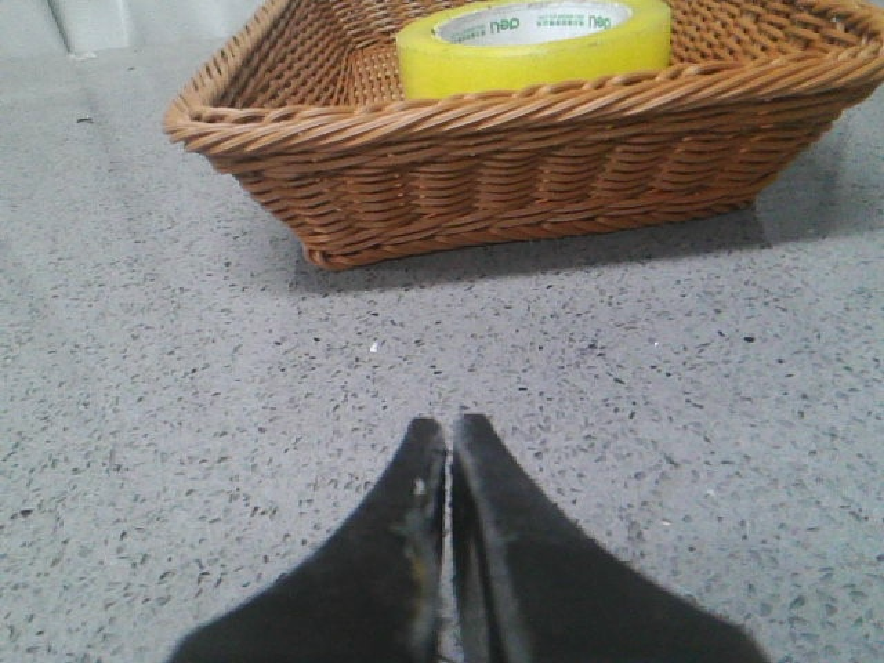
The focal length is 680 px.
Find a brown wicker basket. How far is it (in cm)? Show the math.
Pixel: (376, 176)
Opposite edges: (169, 134), (819, 134)
Span in the image = 819 − 169 = 650 px
Physical span ≈ 20.6 cm
Depth = focal length × physical span / span in the image = 680 × 20.6 / 650 = 21.6 cm
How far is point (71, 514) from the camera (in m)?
0.178
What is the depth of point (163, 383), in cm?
21.8
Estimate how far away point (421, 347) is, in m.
0.218
